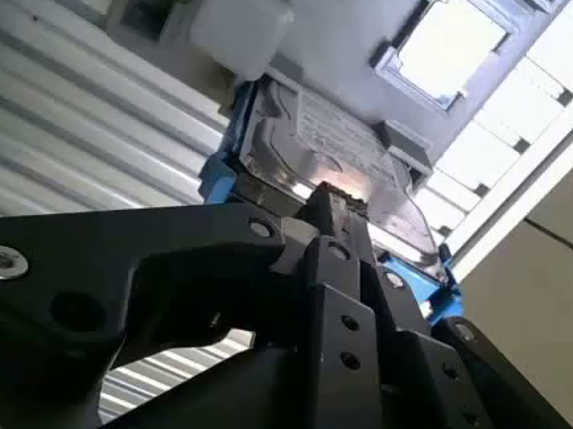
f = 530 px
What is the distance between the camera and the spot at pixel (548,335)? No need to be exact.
1431 millimeters

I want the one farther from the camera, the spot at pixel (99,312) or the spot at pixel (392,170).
the spot at pixel (392,170)

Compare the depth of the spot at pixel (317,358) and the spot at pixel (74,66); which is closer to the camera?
the spot at pixel (317,358)

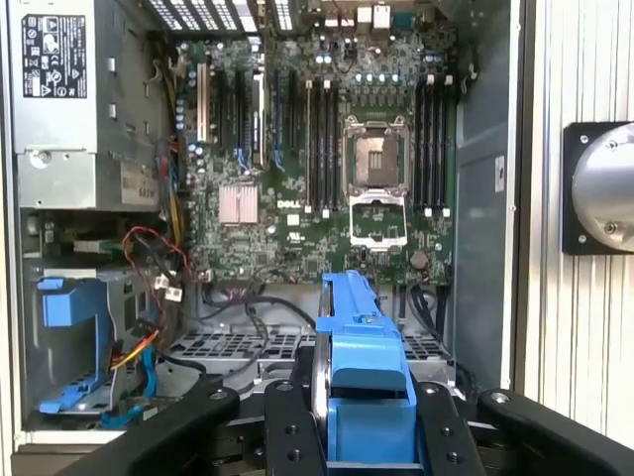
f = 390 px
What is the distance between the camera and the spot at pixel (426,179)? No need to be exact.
455 millimeters

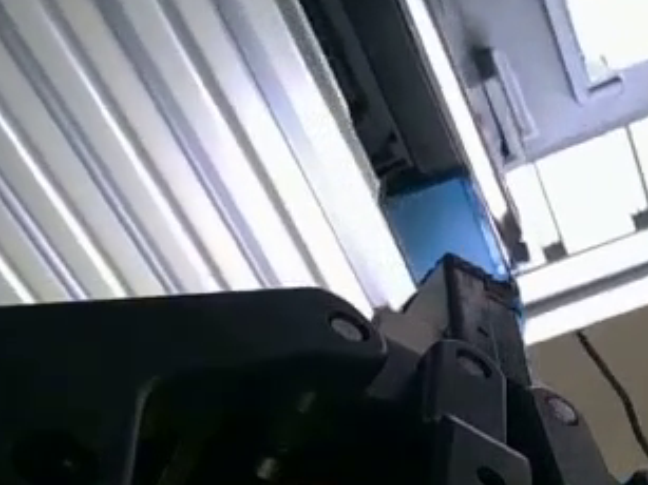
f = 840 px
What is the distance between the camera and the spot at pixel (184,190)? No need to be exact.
358 millimeters

